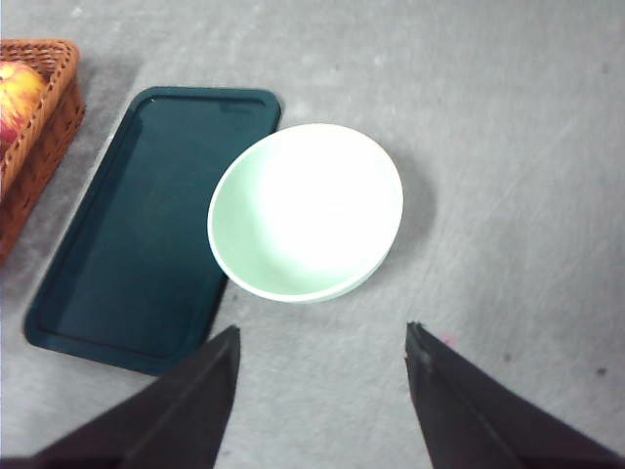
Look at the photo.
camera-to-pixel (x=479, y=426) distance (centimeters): 8
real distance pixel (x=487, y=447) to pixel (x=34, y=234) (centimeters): 45
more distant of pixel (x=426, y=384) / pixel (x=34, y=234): pixel (x=34, y=234)
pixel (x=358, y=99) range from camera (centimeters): 40
